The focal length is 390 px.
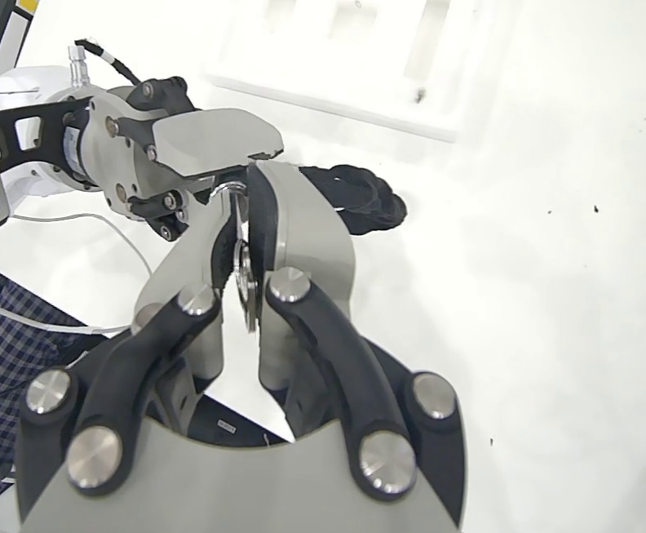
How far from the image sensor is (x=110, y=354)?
0.236ft

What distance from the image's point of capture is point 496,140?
43.5 cm

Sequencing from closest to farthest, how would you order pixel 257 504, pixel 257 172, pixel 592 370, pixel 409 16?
1. pixel 257 504
2. pixel 257 172
3. pixel 409 16
4. pixel 592 370

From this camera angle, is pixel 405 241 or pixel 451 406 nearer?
pixel 451 406

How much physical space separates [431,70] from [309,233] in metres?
0.39

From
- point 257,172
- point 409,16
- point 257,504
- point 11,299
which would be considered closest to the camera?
point 257,504

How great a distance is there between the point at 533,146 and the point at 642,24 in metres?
0.17

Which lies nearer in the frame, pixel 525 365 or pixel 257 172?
pixel 257 172

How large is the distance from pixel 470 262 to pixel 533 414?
165mm

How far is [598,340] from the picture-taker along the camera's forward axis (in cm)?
44.2

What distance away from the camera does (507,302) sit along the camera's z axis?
1.476ft

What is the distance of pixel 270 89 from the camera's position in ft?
1.40

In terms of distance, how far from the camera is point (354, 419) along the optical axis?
68mm

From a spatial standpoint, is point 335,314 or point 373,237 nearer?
point 335,314

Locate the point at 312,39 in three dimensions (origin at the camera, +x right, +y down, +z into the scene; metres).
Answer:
(-0.010, -0.261, 0.417)

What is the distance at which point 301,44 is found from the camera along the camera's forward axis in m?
0.42

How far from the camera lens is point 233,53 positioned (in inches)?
16.93

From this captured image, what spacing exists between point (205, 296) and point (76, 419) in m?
0.03

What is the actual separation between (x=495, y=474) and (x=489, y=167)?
0.32 meters

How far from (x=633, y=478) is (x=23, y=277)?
788 millimetres

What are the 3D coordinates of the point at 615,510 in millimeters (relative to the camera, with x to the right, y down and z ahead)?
(293, 244, 454)

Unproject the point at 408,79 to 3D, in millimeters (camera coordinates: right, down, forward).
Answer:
(93, -200, 409)

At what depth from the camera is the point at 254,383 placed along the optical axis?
494 mm
